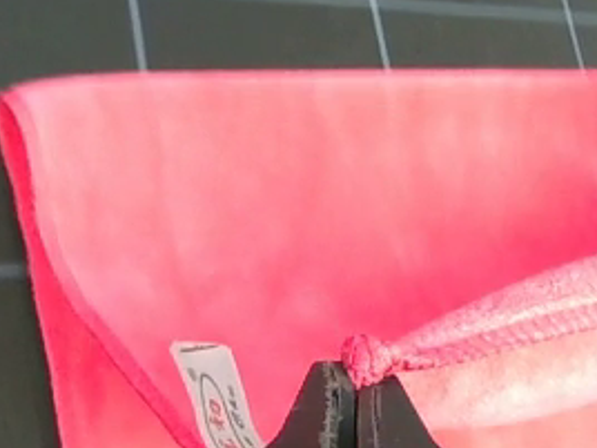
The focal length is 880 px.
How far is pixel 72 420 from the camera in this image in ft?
0.92

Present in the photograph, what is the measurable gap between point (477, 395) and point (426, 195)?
190 mm

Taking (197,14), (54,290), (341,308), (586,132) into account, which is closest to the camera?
(54,290)

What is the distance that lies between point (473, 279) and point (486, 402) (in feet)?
0.59

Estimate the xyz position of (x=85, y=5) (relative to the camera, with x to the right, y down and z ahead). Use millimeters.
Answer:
(-77, -79, 334)

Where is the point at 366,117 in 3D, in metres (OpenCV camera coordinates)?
(0.028, -0.043, 0.358)

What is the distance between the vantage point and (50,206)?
0.29 metres

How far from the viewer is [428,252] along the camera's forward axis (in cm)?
34.8

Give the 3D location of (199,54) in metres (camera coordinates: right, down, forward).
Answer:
(-0.037, -0.064, 0.344)

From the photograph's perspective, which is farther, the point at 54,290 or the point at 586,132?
the point at 586,132

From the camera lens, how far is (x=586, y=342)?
0.610 ft

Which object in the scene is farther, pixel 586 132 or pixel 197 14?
pixel 586 132

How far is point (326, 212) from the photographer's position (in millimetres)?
337

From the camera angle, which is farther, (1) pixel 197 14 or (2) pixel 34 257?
(1) pixel 197 14

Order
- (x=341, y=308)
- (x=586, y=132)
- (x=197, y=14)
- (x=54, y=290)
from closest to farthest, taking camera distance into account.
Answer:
(x=54, y=290), (x=341, y=308), (x=197, y=14), (x=586, y=132)

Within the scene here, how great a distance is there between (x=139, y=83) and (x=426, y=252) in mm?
126

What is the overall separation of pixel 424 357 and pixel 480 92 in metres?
0.24

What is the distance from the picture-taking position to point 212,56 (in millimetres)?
346

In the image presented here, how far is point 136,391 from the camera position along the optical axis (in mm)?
281

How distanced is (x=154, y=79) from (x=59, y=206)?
0.06 meters

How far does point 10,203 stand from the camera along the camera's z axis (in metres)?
0.30

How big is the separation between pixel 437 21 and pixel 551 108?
0.213ft

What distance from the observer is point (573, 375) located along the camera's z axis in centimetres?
18.6
